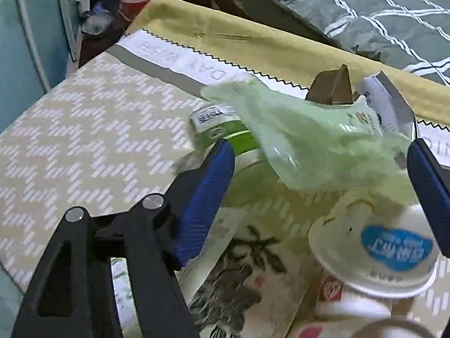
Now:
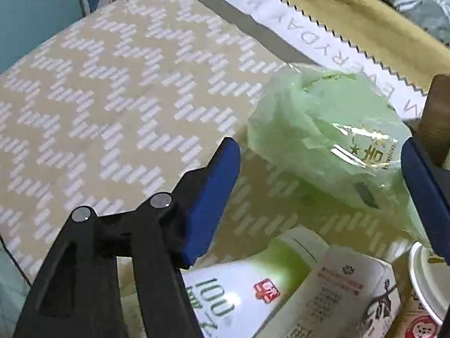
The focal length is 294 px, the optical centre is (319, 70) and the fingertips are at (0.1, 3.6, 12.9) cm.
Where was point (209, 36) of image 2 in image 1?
[138, 90]
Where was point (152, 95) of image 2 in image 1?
[99, 139]
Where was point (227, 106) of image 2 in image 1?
[154, 137]
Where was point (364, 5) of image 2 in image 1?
[262, 37]
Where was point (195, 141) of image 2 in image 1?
[132, 165]
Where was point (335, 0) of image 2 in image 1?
[238, 39]
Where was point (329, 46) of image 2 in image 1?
[235, 77]
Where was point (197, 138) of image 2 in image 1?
[134, 163]
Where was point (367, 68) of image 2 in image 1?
[272, 87]
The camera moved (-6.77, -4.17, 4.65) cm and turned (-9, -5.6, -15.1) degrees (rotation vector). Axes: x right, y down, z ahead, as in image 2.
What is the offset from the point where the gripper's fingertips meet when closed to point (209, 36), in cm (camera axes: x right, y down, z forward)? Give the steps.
Match in image 1: (138, 90)
Lens distortion: too large to triangulate
Estimated depth ≈ 24.9 cm
Right of the camera ≈ -9.9 cm
Down from the camera ≈ -3.0 cm
Offset = (right, down, depth) - fingertips = (-9.9, -3.0, 24.9) - (0.1, 3.6, 12.9) = (-10.0, -6.6, 12.0) cm
Between the fingers? no
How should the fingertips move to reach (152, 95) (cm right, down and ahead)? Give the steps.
Match in image 1: (99, 139)
Lens distortion: noticeable, but triangulation still works here
With the camera's turn undone = (99, 139) rotated by (9, 5.6, 15.1) degrees = (139, 38)
Parallax in y = 38 - 95 = -57 px
Pixels from centre = 38 - 70 = -32 px
Depth = (focal length · move down - pixels from centre · move ahead) / parallax = (294 · (-4.17) - (-32) · 4.65) / (-57) = (-1225.98 - (-148.8)) / (-57) = -1077.18 / (-57) = 18.9 cm
Right of the camera ≈ -12.2 cm
Down from the camera ≈ 1.8 cm
Offset = (right, down, depth) - fingertips = (-12.2, 1.8, 18.9) - (0.1, 3.6, 12.9) = (-12.3, -1.8, 6.0) cm
Between the fingers? no
